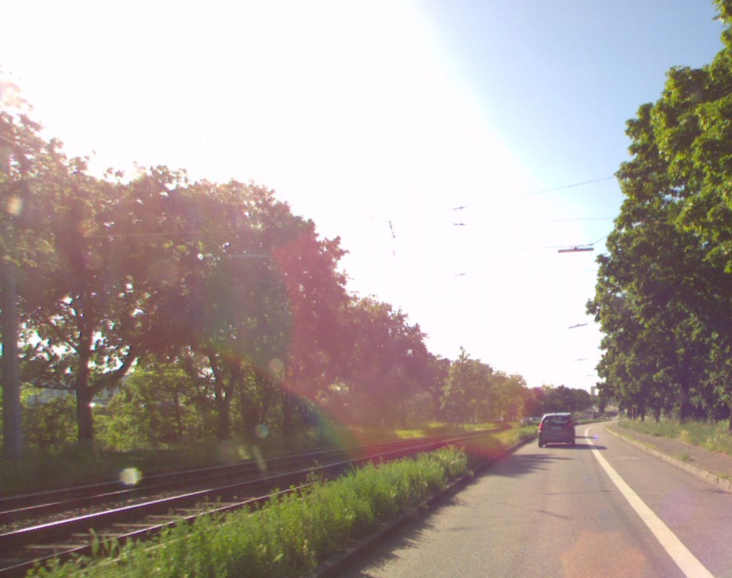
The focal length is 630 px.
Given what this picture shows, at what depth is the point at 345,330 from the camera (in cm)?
3972

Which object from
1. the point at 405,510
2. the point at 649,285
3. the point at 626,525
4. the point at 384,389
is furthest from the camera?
the point at 384,389

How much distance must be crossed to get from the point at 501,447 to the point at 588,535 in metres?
16.6

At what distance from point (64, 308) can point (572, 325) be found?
108 feet

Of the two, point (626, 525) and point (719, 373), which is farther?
point (719, 373)

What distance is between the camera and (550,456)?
19.9 metres

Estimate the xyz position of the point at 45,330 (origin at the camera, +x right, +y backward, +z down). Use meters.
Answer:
(-15.90, -39.51, 2.57)

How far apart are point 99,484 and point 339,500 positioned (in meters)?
8.33

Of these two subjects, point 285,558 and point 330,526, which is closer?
point 285,558

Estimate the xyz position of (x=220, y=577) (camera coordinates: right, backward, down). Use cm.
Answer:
(-101, -470, 201)

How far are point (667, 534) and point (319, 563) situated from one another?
13.3 feet

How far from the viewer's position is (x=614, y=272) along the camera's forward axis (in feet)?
70.9

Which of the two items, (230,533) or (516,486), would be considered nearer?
(230,533)

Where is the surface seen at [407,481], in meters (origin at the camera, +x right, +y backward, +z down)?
(0.59, -9.40, 2.81)

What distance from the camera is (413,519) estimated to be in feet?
28.7

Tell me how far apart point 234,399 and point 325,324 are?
19049 millimetres

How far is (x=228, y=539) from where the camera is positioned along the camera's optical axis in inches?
209

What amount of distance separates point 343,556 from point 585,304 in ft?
106

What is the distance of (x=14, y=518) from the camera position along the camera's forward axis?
1009 cm

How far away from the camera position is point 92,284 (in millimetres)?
31490

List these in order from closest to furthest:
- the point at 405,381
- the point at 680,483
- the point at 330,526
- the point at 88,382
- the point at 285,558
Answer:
the point at 285,558 → the point at 330,526 → the point at 680,483 → the point at 88,382 → the point at 405,381

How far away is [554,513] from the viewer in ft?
28.0

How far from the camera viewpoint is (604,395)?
2602 inches
